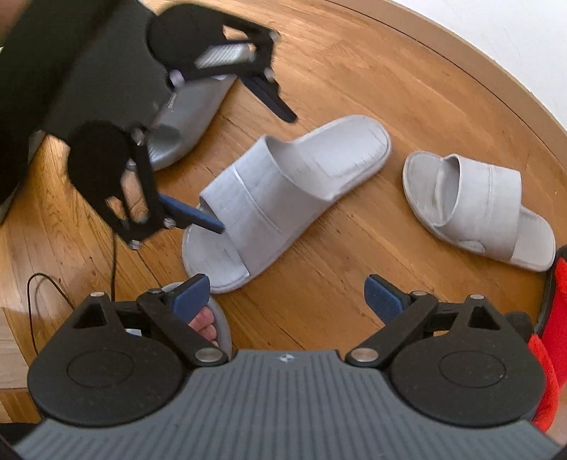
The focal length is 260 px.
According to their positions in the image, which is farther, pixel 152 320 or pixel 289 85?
pixel 289 85

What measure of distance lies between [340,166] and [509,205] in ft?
0.68

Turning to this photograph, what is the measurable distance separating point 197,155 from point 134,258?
0.15m

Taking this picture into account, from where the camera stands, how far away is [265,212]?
0.825 ft

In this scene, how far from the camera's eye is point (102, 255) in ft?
0.89

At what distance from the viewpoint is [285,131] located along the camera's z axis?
317 millimetres

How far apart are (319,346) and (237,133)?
26.7cm

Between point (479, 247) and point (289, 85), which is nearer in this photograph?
point (479, 247)

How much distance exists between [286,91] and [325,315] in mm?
290

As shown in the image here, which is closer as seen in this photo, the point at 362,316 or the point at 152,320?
the point at 152,320

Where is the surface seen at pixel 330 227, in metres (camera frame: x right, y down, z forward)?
(0.045, 0.011, 0.272)

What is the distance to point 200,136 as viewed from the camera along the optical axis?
0.31 m

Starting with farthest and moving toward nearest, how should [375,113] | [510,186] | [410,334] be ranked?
[375,113] > [510,186] > [410,334]

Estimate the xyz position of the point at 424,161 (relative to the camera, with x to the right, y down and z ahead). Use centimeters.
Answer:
(16.3, -6.6, 27.8)

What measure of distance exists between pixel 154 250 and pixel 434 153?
0.35 meters

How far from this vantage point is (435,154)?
27.9 centimetres

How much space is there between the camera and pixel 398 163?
294mm

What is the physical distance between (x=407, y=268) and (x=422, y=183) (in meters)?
0.10

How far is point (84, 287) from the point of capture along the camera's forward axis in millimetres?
255

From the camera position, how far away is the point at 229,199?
0.26 metres

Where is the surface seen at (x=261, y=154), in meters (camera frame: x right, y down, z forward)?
(-0.024, -0.061, 0.253)

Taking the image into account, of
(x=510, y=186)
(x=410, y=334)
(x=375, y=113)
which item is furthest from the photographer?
(x=375, y=113)

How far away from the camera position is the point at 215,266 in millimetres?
255
